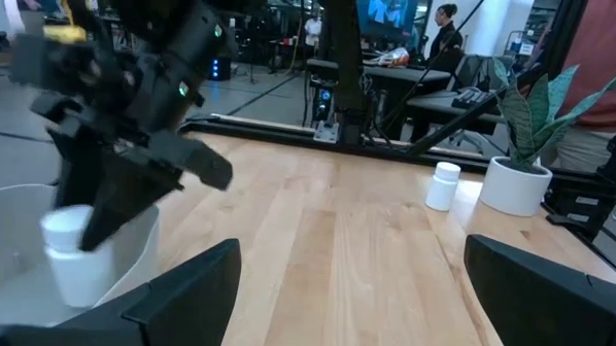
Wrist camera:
Forward gap along the approach axis between gripper tips and the bottle @ <82, 269> (centimetres)? Format: JSON -> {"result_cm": 10.8}
Forward gap along the approach axis between gripper tips and the white cap @ <64, 221> (centimetres)? Format: JSON -> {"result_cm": 11.7}
The bottle @ <82, 269>, relative to the gripper: left side or right side? Format: JSON -> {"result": "left"}
How far should you strafe to line up with the white cap @ <64, 221> (centimetres)? Format: JSON Use signs: + is right. -> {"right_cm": -19.4}
The bottle @ <82, 269>: does the gripper go up or down in its camera picture to point straight at it? Format: JSON -> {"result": "down"}
